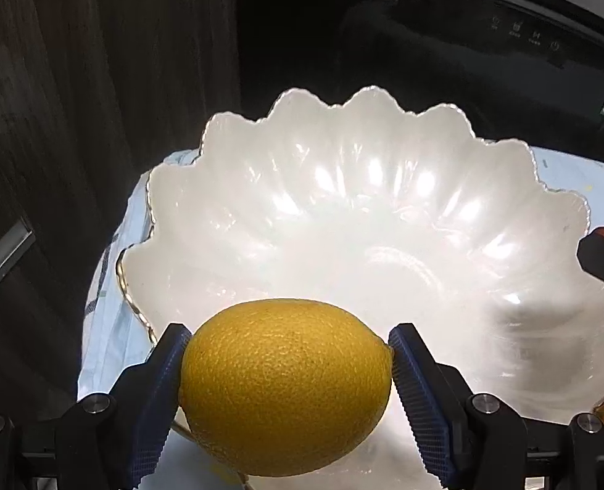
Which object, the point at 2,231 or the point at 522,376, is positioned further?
the point at 2,231

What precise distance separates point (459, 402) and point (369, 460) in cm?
10.5

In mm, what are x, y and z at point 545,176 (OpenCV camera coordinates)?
(253, -69, 330)

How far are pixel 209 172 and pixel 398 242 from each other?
13.8 cm

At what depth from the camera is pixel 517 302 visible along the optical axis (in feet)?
0.741

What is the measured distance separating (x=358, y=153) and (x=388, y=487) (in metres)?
0.219

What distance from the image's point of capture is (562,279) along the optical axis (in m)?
0.208

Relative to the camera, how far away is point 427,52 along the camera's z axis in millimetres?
430

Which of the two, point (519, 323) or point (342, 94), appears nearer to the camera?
point (519, 323)

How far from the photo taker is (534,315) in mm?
214

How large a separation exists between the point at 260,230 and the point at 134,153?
324mm

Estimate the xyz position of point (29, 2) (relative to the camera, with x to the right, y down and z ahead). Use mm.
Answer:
(-246, -220, 224)

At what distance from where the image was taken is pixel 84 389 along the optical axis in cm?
17.5

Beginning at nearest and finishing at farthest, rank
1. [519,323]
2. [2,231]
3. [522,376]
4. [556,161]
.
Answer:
[522,376]
[519,323]
[2,231]
[556,161]

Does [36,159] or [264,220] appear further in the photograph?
[36,159]

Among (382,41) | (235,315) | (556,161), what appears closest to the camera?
(235,315)

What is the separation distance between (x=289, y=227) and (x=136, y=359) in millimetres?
129

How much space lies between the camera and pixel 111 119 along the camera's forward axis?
40.5cm

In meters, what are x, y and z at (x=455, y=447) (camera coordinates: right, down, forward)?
(0.032, 0.042, 0.066)

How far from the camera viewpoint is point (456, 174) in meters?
0.269

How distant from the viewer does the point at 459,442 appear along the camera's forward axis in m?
0.067

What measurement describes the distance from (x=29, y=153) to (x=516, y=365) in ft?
1.487

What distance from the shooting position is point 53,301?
40.5 centimetres
